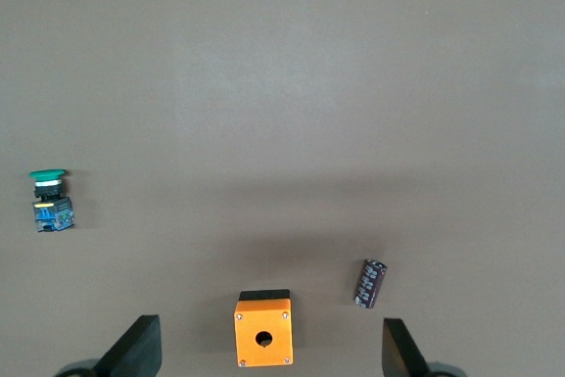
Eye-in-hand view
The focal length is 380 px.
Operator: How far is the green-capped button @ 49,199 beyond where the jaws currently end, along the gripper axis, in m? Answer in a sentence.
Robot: Only counting the approach direction, the green-capped button @ 49,199 is forward of the fingertip plane by 0.321m.
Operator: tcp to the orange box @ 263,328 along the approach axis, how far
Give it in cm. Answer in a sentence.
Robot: The forward offset of the orange box @ 263,328 from the gripper's fingertips along the approach axis is 30.8cm.
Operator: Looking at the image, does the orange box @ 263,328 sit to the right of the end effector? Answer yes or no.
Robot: No.
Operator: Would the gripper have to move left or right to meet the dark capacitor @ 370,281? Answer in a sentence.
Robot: The side of the gripper that the dark capacitor @ 370,281 is on is the right.
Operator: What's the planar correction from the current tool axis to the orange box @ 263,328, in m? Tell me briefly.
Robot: The gripper should go 0.033m left and 0.156m down.
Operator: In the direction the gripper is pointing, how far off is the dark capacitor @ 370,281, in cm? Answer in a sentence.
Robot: Moving straight along its axis, the tool tip reaches the level of the dark capacitor @ 370,281 after 34.8cm.
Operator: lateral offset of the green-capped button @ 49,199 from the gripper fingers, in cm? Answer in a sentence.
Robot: For the fingers to line up with the green-capped button @ 49,199, the hand should shift 30.6cm left.
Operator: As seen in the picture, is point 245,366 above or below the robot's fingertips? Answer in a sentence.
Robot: Point 245,366 appears below the robot's fingertips in the picture.
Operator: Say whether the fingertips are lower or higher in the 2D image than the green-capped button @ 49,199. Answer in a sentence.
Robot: In the 2D image, the fingertips appear lower than the green-capped button @ 49,199.
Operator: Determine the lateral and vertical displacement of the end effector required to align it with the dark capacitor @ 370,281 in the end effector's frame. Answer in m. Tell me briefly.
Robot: It's 0.111m right and 0.108m down in the gripper's frame.
